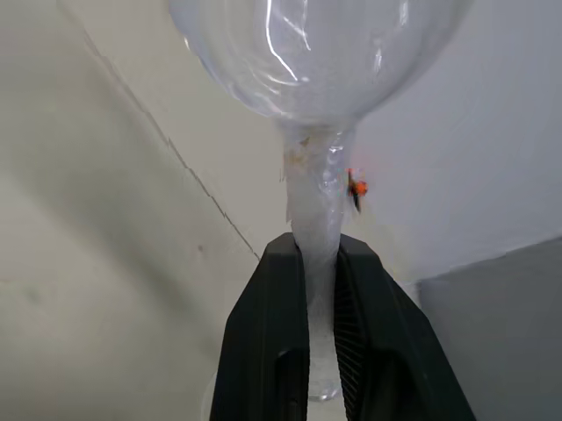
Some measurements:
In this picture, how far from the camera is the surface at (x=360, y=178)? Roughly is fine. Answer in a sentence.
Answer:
Seen from the camera, the surface at (x=360, y=178) lies at a depth of 68 cm.
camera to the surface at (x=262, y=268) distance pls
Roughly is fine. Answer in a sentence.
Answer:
The depth at the surface at (x=262, y=268) is 7 cm.
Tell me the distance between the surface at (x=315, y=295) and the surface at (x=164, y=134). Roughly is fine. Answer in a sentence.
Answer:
The straight-line distance between the surface at (x=315, y=295) and the surface at (x=164, y=134) is 19 cm.
